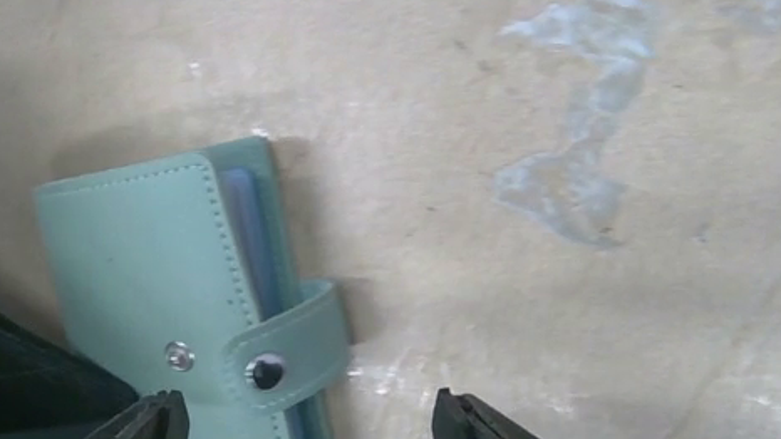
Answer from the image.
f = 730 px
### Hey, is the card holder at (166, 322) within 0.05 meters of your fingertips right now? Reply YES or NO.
NO.

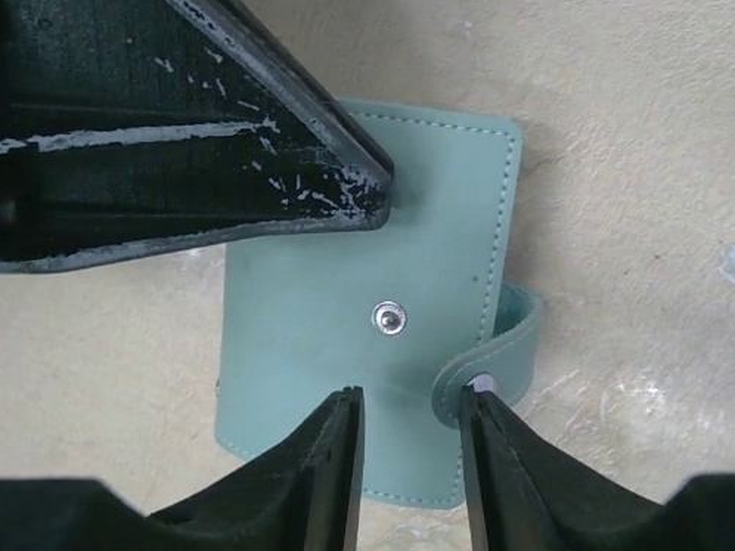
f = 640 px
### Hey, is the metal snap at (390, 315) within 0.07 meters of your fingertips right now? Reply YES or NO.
YES.

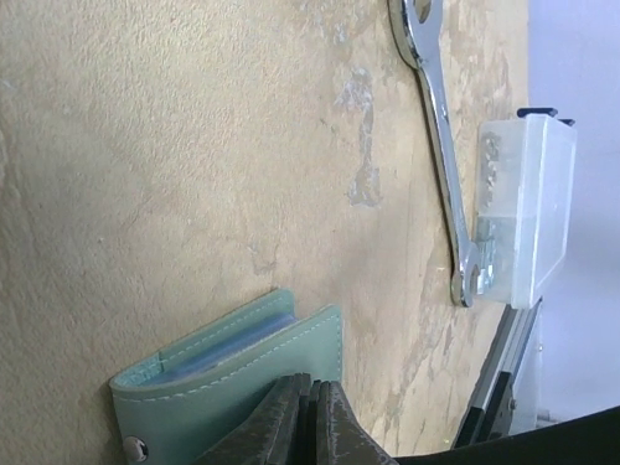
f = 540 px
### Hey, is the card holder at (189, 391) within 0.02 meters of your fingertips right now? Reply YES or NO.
NO.

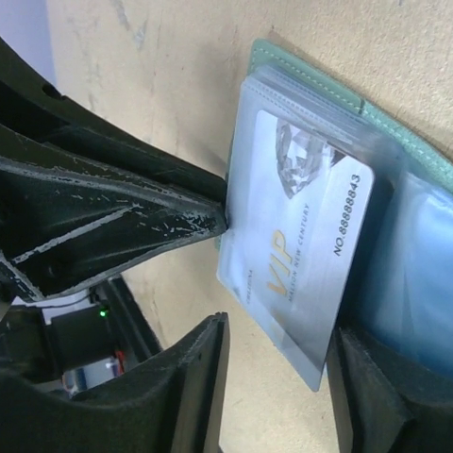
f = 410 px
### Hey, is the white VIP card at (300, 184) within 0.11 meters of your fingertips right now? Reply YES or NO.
YES.

